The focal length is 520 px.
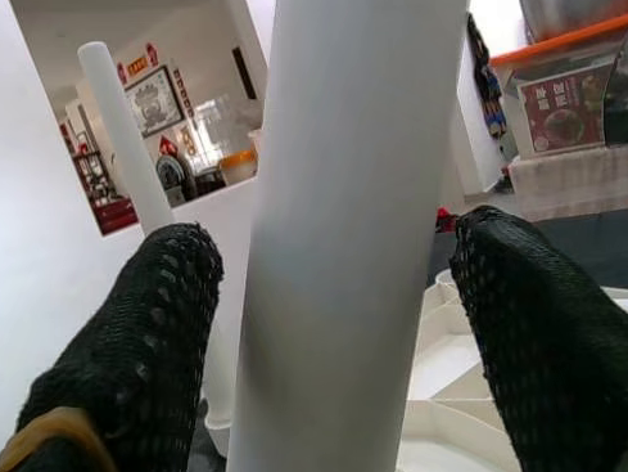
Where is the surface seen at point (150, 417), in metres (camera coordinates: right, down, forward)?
(-0.019, 0.021, 0.061)

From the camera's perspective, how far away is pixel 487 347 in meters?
0.083

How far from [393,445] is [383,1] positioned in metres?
0.077

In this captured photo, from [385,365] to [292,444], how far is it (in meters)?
0.021

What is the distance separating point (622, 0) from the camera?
954 mm

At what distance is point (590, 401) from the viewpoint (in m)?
0.060

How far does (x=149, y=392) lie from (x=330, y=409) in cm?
3.7

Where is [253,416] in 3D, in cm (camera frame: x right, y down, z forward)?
(-1.1, 3.3, 9.5)

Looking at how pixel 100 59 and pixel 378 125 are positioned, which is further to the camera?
pixel 100 59

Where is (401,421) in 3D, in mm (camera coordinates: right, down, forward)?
(16, 34, 97)

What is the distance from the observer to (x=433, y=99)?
0.089 m

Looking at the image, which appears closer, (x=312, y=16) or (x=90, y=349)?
(x=90, y=349)

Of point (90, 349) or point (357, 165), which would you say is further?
point (357, 165)

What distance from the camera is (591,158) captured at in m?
0.894

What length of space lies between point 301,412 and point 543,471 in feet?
0.125

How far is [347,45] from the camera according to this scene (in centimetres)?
8.5

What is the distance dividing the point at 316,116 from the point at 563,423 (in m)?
0.057

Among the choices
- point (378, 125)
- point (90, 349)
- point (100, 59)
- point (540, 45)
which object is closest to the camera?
point (90, 349)

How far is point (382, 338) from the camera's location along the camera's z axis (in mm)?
89

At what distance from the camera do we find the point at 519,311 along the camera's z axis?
0.241 ft

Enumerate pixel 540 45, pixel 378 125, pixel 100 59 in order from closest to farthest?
pixel 378 125
pixel 100 59
pixel 540 45

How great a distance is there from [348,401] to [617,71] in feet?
3.261

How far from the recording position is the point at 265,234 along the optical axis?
9.3cm
